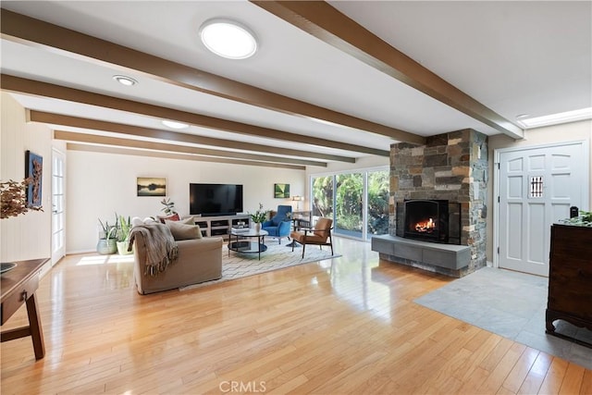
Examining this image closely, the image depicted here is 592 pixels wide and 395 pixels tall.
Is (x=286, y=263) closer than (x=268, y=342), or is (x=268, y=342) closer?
(x=268, y=342)

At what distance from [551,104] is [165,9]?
167 inches

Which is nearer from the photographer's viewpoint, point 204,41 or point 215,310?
point 204,41

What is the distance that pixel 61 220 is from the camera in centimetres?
512

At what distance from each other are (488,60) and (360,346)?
270 centimetres

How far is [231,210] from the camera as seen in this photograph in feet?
24.6

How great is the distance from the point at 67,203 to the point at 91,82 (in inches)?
168

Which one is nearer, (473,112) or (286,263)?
(473,112)

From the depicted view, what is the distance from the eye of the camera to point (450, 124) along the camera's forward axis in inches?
152

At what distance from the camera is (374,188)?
7.05m

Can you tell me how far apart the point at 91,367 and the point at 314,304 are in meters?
2.13

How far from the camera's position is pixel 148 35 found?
5.72 ft

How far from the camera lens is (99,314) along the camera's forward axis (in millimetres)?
2750

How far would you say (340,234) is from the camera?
805 cm

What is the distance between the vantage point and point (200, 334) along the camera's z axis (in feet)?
7.88

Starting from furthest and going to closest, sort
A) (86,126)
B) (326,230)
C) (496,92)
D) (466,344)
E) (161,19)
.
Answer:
(326,230)
(86,126)
(496,92)
(466,344)
(161,19)

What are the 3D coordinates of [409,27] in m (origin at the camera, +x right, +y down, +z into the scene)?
(0.76, -1.15, 1.68)

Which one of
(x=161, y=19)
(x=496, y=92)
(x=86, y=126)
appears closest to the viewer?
(x=161, y=19)

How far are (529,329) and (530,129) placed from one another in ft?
10.9

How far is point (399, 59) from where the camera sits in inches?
76.0

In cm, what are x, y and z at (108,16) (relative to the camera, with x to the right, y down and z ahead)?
(-118, -114, 156)

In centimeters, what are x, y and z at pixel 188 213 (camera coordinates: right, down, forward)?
(-298, 43, 689)

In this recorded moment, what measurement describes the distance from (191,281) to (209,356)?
173 cm
